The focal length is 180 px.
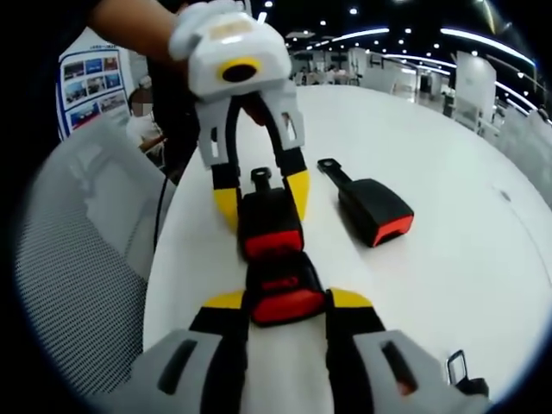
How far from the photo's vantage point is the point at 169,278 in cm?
14.3

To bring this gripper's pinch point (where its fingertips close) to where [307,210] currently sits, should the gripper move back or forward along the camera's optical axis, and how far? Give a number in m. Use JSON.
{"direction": "forward", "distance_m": 0.065}

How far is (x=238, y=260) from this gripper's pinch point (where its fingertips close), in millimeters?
54

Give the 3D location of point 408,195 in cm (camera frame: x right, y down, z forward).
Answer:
(16.1, -2.0, 19.1)

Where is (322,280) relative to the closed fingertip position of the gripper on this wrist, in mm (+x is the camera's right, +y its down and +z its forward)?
(27, -7, 7)

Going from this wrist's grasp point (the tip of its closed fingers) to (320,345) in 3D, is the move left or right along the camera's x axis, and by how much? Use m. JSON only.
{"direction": "right", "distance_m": 0.022}

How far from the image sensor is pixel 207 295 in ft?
0.428

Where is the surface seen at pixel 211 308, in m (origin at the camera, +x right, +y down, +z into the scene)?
(-0.036, 0.050, 0.079)

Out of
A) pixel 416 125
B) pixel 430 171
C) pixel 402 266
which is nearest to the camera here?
pixel 402 266

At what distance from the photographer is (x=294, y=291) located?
0.103 metres

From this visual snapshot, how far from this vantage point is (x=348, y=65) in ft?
13.408

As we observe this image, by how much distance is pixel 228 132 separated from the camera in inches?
5.79

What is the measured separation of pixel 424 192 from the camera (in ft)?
0.629

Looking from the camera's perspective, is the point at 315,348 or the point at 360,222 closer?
the point at 315,348

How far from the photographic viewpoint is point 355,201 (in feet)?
0.512

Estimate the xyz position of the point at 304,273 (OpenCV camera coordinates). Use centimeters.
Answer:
(1.5, 4.2, 11.5)

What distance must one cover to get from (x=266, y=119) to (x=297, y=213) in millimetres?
90

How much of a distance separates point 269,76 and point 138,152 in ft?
0.806

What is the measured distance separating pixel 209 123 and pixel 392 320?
0.717 feet

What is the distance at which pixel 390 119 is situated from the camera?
443mm

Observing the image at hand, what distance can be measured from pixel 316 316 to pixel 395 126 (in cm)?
50.8

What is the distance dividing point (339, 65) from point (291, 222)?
6412 mm

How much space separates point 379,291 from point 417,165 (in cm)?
24.7

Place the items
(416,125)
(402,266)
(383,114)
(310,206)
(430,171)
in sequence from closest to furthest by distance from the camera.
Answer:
(402,266) < (310,206) < (430,171) < (416,125) < (383,114)

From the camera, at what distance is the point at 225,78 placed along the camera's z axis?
93mm

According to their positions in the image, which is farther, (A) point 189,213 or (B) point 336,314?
(A) point 189,213
